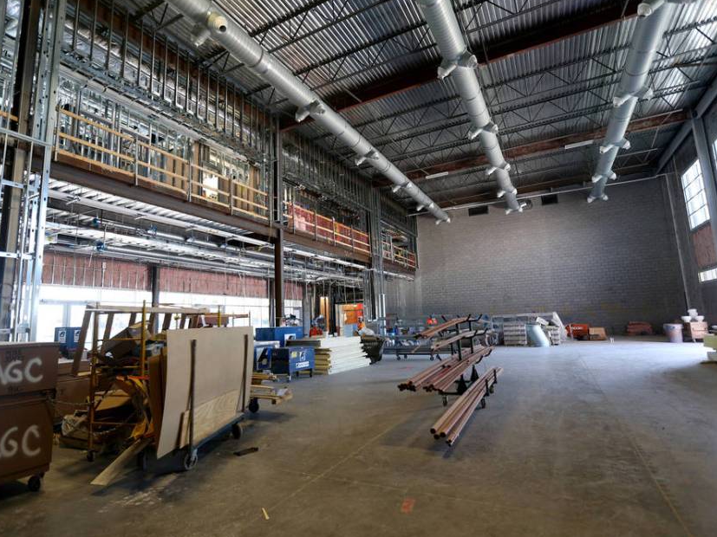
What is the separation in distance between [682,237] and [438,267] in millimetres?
13159

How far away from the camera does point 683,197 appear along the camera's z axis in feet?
66.2

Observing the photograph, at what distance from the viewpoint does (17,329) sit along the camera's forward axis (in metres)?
6.83

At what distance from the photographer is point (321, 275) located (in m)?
21.7

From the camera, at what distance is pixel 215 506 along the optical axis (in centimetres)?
345

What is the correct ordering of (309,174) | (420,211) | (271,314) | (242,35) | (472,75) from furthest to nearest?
(420,211), (271,314), (309,174), (472,75), (242,35)

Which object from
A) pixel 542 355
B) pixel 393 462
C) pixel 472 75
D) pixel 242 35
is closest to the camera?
pixel 393 462

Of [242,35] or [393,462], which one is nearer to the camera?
[393,462]

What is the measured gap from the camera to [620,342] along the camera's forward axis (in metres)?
18.3

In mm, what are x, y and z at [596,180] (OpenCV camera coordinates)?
(11961, -4437, 19363)

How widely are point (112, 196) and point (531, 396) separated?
10846 millimetres

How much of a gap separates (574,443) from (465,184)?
2144cm

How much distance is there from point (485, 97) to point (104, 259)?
1695cm

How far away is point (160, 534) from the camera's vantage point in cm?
298

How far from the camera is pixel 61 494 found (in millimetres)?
3702

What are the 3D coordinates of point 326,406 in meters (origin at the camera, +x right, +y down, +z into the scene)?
(-0.64, 2.69, 7.37)

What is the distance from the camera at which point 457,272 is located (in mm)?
25943

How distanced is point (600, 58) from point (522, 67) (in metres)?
2.59

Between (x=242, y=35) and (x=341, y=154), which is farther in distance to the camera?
(x=341, y=154)

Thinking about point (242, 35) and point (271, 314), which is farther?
point (271, 314)

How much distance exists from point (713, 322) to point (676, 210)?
6492mm

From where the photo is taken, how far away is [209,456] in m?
4.76

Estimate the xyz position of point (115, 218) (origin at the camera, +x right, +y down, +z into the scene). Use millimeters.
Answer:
(-7839, -1609, 11883)
